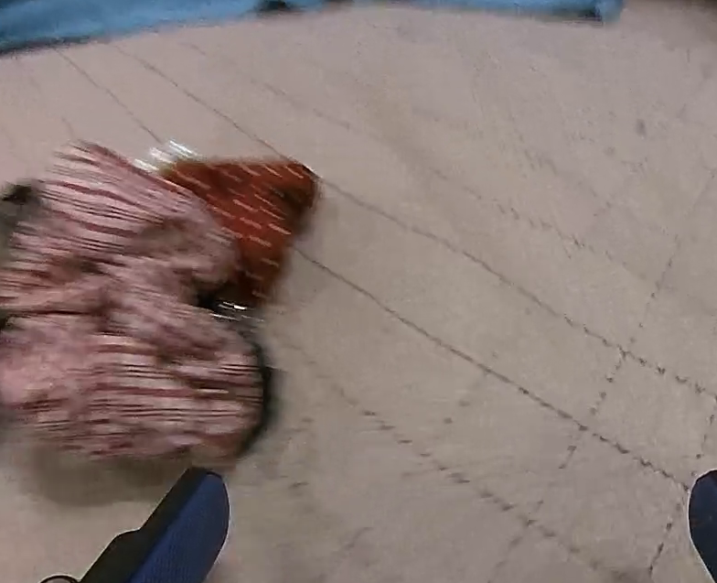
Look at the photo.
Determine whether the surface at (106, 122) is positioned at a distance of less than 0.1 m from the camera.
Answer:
no
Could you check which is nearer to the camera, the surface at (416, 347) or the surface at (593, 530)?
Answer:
the surface at (593, 530)
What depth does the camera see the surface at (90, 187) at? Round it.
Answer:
approximately 0.15 m
